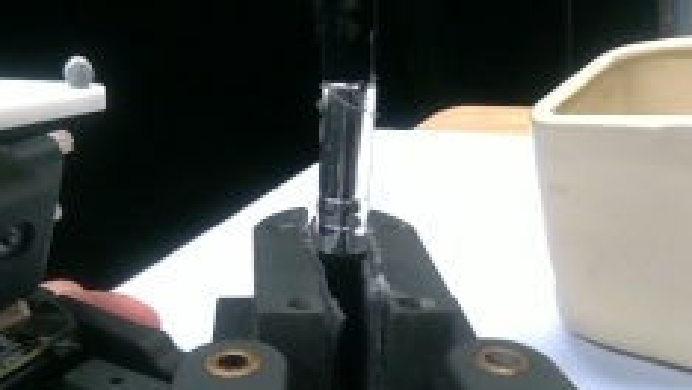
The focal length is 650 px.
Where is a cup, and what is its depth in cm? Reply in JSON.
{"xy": [684, 196], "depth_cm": 21.0}
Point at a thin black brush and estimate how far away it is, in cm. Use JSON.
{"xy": [344, 152], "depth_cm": 9.2}
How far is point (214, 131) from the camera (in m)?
1.24
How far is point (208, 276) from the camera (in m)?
0.45
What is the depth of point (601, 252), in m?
0.25
